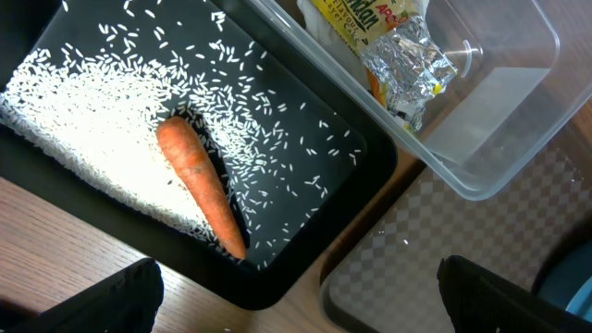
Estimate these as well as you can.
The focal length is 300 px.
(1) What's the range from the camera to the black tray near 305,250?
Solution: 10.7 in
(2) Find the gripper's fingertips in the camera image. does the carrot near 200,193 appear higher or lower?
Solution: higher
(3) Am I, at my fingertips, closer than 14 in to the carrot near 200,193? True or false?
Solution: true
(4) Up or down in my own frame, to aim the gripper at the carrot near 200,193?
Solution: down
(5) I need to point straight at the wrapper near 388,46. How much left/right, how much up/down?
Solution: right 2.7 in / up 2.2 in
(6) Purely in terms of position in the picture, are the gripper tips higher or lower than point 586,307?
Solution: higher
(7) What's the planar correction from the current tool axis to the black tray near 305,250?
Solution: right 0.3 in / down 4.5 in
